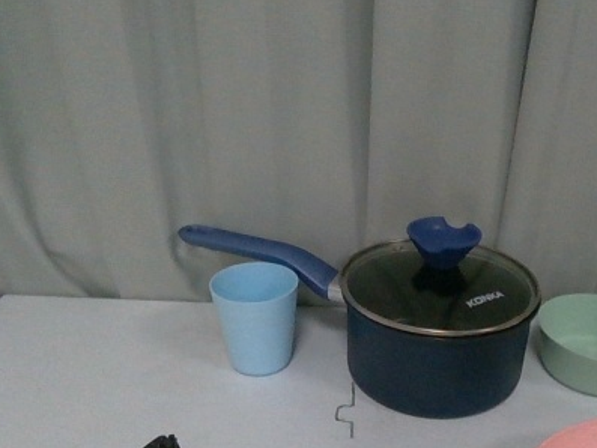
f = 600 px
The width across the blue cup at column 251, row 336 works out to 6.4 cm.
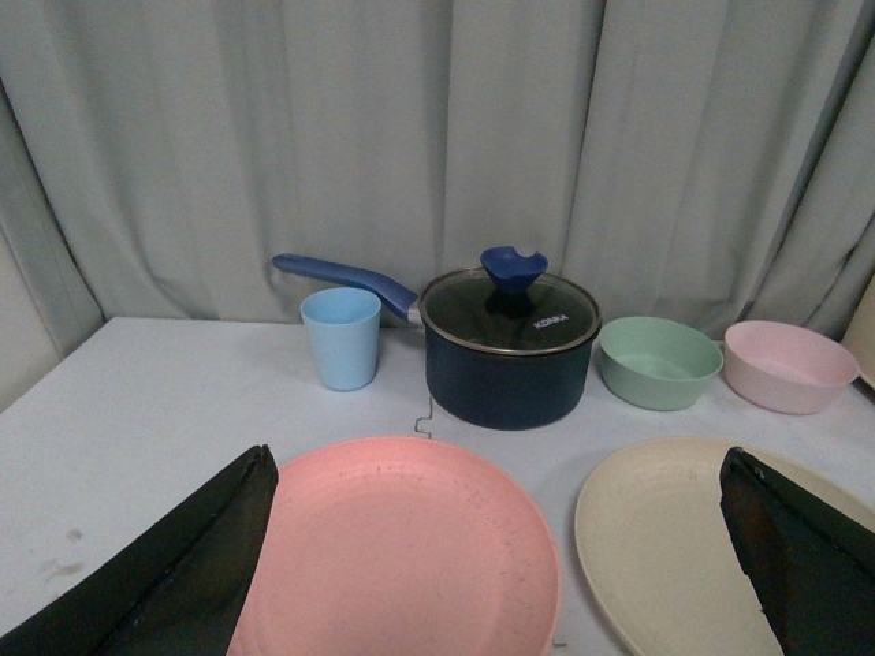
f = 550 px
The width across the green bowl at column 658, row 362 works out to 11.6 cm.
